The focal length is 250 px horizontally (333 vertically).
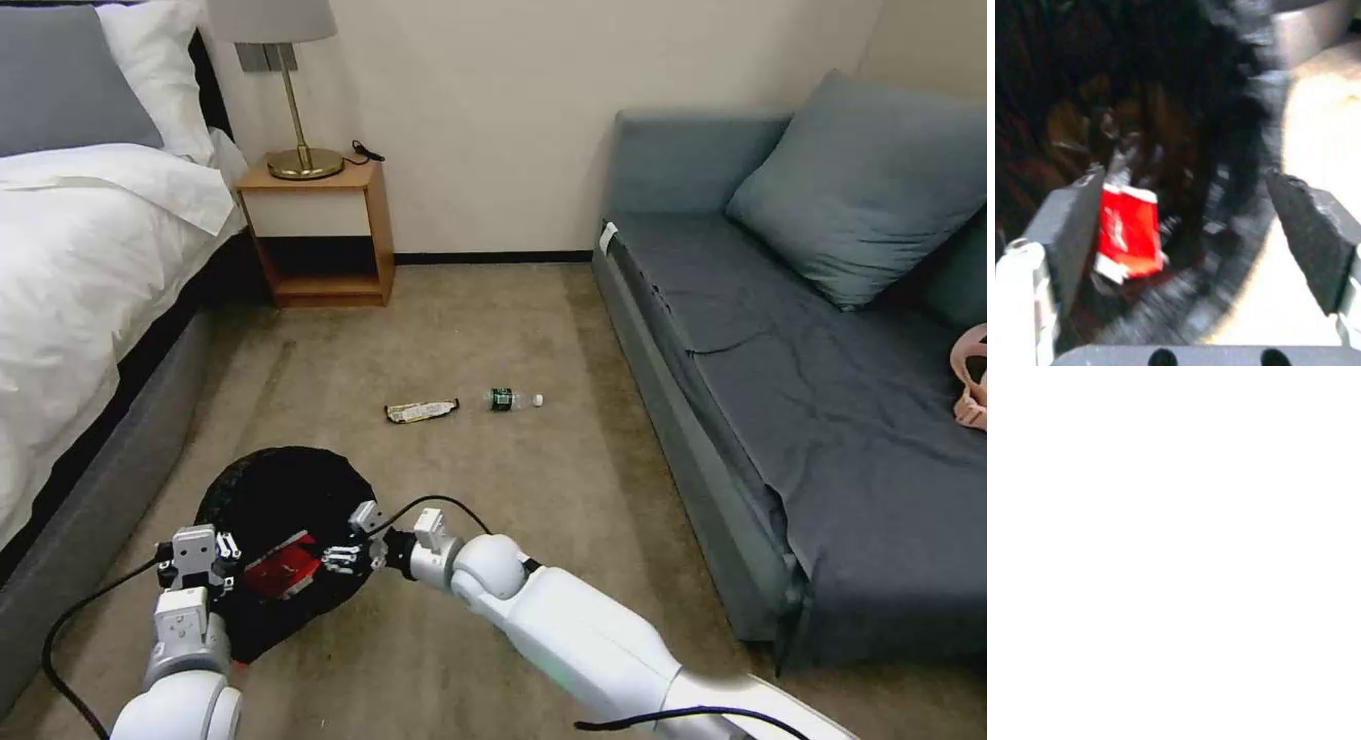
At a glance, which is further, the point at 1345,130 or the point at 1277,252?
the point at 1345,130

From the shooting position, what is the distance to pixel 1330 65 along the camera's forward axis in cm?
104.6

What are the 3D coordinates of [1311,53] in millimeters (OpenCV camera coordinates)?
(551, -404, 1064)

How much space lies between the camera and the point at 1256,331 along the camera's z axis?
0.376 metres

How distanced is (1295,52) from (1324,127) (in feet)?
1.074

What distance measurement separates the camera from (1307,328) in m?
0.381

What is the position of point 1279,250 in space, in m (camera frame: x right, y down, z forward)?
(0.186, 0.094, 0.470)

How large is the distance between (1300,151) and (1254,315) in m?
0.405

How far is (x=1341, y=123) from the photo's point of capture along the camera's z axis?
75.9 centimetres

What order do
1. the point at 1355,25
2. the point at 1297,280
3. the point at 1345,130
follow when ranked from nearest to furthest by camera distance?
the point at 1297,280
the point at 1345,130
the point at 1355,25

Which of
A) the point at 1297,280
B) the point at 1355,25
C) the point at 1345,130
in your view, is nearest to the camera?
the point at 1297,280

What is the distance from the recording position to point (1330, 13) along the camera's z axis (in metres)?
1.006

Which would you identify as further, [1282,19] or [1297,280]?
[1282,19]

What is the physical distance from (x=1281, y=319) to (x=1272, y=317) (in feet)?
0.044

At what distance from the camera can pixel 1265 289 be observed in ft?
1.377

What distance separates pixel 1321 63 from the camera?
3.466ft

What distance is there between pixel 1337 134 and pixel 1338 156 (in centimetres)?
9.2

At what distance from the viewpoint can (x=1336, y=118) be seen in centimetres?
77.6

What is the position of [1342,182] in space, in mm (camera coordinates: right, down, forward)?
(376, -2, 593)

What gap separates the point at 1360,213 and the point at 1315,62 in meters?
0.709

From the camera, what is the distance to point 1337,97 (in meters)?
0.864

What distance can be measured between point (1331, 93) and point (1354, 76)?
7.14 inches

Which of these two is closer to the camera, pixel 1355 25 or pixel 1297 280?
pixel 1297 280
